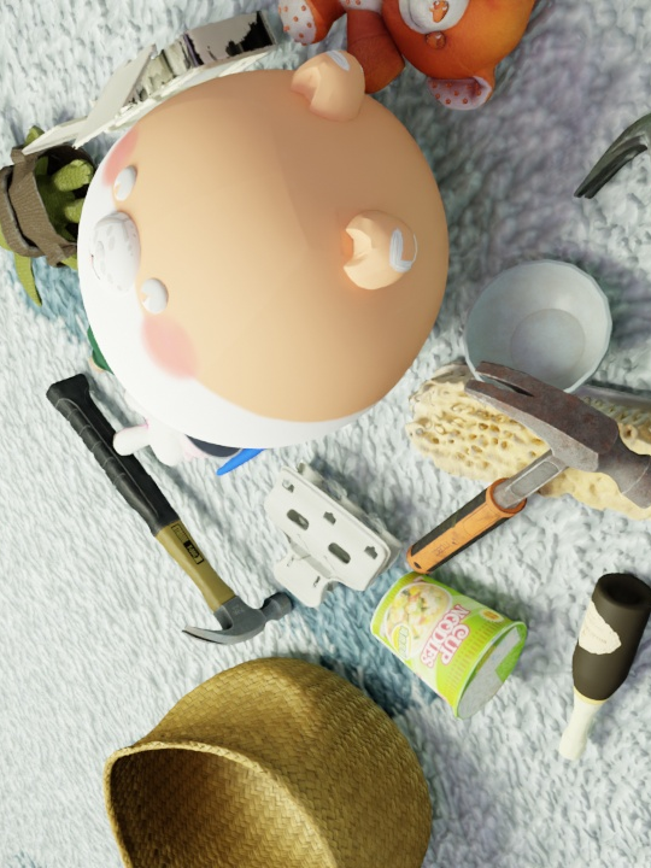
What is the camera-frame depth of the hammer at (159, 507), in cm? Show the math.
Edges: (46, 394), (263, 629)
True size parallel to the image plane ≈ 32.4 cm
Size in the image = √((263 − 46)² + (629 − 394)²) = 320 px
Focal length ≈ 1110 px
Distance from the camera = focal length × true size / size in the image = 1110 × 32.4 / 320 = 112.4 cm
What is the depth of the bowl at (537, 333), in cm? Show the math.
Edges: (465, 326), (612, 325)
True size parallel to the image plane ≈ 10.6 cm
Size in the image = √((612 − 465)² + (326 − 325)²) = 147 px
Distance from the camera = focal length × true size / size in the image = 1110 × 10.6 / 147 = 80.0 cm
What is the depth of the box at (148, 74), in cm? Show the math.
Edges: (21, 151), (272, 33)
True size parallel to the image plane ≈ 21.3 cm
Size in the image = √((272 − 21)² + (151 − 33)²) = 277 px
Distance from the camera = focal length × true size / size in the image = 1110 × 21.3 / 277 = 85.4 cm
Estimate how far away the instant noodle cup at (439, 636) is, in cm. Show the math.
Edges: (392, 585), (503, 681)
True size parallel to the image plane ≈ 12.8 cm
Size in the image = √((503 − 392)² + (681 − 585)²) = 147 px
Distance from the camera = focal length × true size / size in the image = 1110 × 12.8 / 147 = 96.7 cm
